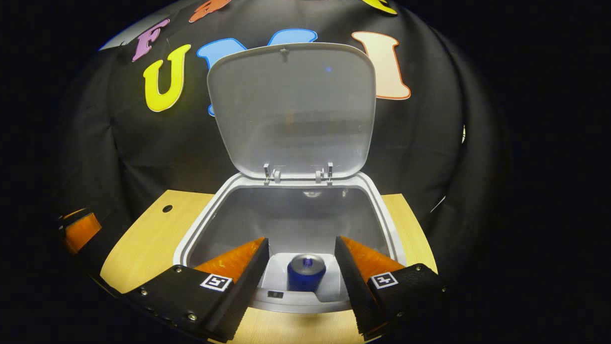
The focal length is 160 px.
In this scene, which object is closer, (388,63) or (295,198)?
(295,198)

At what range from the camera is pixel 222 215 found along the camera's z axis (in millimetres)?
189

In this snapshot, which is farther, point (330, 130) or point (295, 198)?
point (295, 198)

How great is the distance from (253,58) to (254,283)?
236 millimetres

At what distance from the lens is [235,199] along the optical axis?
22.4 cm

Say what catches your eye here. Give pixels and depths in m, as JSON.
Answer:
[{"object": "lid", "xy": [291, 104], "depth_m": 0.170}, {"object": "bin", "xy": [386, 224], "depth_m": 0.136}]

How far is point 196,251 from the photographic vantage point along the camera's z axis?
117 mm

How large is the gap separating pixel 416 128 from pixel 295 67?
52.0cm

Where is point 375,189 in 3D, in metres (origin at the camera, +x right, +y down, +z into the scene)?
(0.091, 0.026, 0.192)

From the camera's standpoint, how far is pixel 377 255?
0.099m

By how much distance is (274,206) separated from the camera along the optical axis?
26.1 centimetres

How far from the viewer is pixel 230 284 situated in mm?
59

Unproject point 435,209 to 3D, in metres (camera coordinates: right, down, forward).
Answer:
(0.637, 0.208, 0.571)

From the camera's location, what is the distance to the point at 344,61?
132 mm

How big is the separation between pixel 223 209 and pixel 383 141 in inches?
20.13

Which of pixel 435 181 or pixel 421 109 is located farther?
pixel 435 181

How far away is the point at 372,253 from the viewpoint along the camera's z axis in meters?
0.103

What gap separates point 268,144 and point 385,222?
0.574 ft
